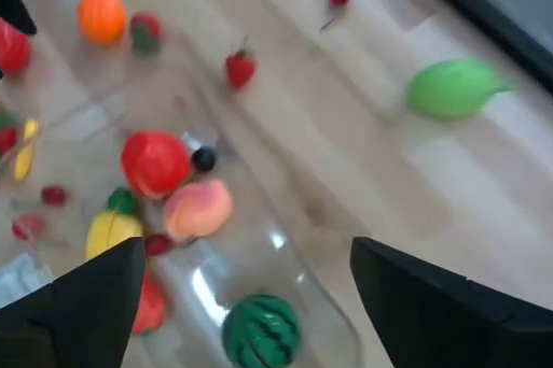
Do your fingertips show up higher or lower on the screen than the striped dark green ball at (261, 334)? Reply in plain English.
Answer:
The fingertips are higher in the picture.
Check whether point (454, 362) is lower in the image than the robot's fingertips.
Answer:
Yes.
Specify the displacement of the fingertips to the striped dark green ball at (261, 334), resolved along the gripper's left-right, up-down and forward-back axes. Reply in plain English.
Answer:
Estimate: 16 millimeters right, 128 millimeters down and 105 millimeters forward.
